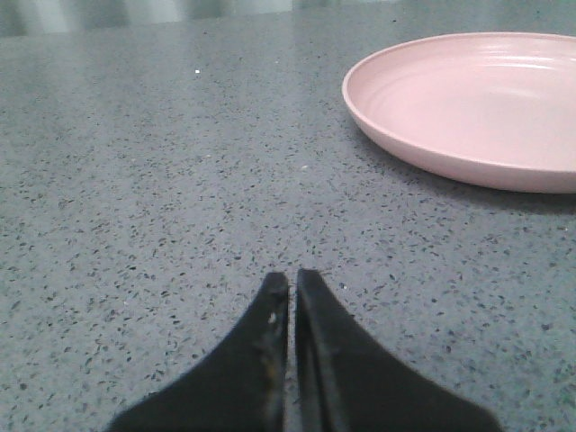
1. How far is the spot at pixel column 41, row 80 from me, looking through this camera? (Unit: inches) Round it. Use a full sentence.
The spot at pixel column 41, row 80 sits 17 in from the camera.
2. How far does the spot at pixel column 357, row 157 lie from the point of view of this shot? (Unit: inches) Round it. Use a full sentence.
In this image, the depth of the spot at pixel column 357, row 157 is roughly 10 in.
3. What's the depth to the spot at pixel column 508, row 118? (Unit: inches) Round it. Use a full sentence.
From where the picture was taken, the spot at pixel column 508, row 118 is about 11 in away.
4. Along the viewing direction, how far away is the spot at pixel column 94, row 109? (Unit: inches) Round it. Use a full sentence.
The z-distance from the camera to the spot at pixel column 94, row 109 is 14 in.
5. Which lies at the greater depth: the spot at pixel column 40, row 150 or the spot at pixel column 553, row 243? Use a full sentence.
Seen from the camera, of the spot at pixel column 40, row 150 and the spot at pixel column 553, row 243 the further one is the spot at pixel column 40, row 150.
